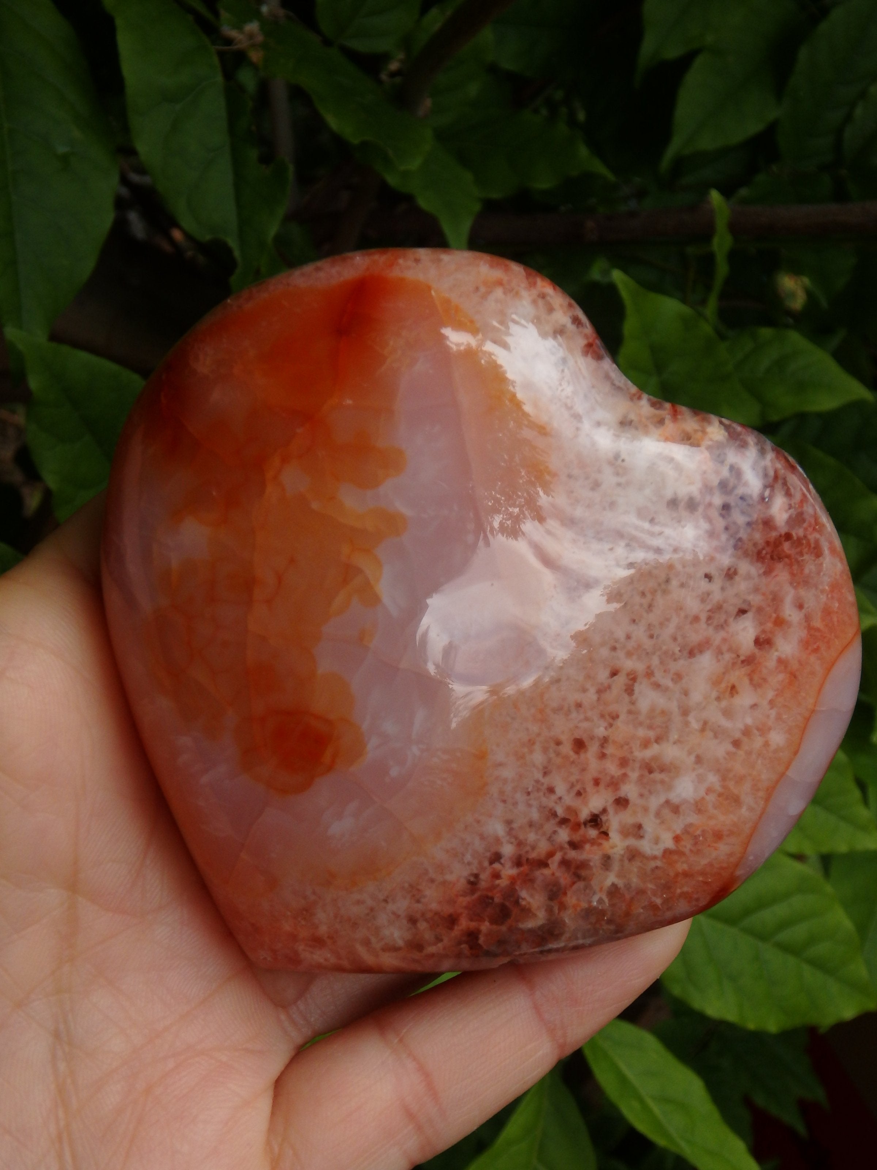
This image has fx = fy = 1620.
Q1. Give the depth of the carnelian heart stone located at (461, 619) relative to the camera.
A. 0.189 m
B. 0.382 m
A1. A. 0.189 m

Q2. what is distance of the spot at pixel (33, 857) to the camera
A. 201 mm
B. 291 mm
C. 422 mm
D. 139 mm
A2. A. 201 mm

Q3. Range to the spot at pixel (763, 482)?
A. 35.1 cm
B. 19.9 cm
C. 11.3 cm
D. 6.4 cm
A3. B. 19.9 cm

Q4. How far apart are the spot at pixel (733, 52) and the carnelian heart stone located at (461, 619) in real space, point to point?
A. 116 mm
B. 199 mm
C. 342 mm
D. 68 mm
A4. A. 116 mm

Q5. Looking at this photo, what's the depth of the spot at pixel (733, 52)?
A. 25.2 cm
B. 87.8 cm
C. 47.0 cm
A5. A. 25.2 cm

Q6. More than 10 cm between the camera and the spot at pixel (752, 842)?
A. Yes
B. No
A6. A. Yes

